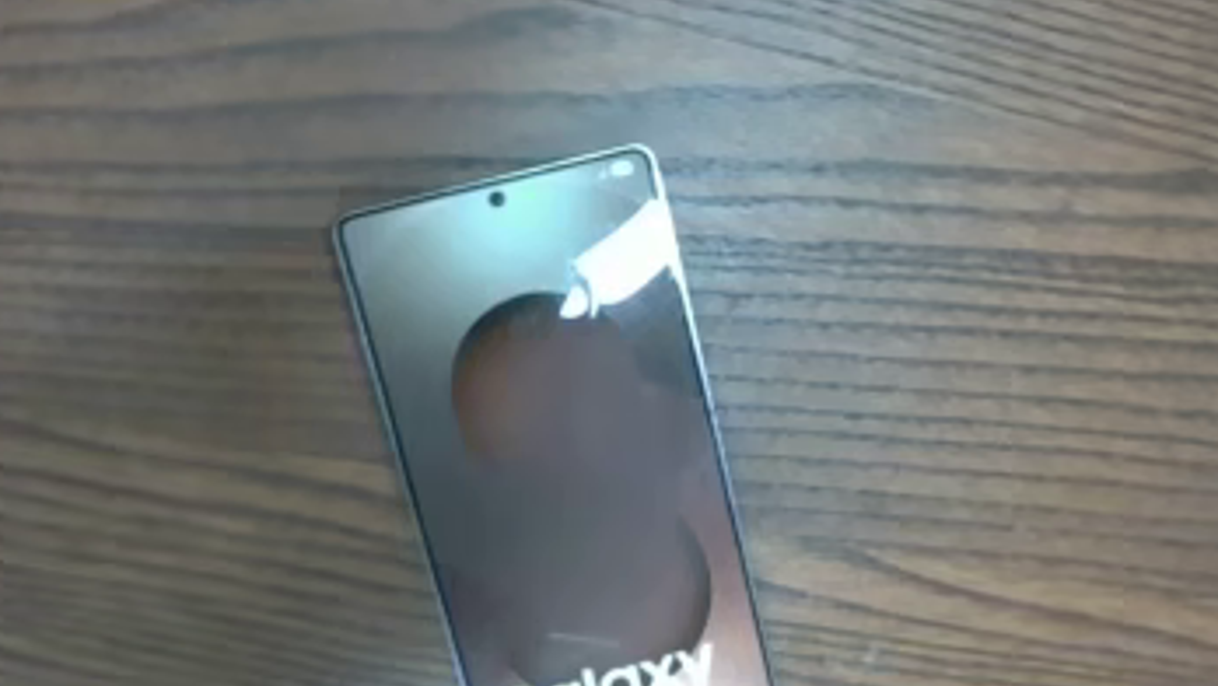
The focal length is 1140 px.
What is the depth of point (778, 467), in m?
0.301
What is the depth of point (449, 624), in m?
0.282
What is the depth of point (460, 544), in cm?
28.0
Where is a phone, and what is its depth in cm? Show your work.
Pixel: (516, 271)
Edge pixels: (421, 528), (720, 454)
Size in pixels = sqrt((720 - 421)^2 + (528 - 454)^2) = 308 px
Physical size: about 7.6 cm
Depth = focal length * physical size / size in pixels = 1140 * 7.6 / 308 = 28.1 cm
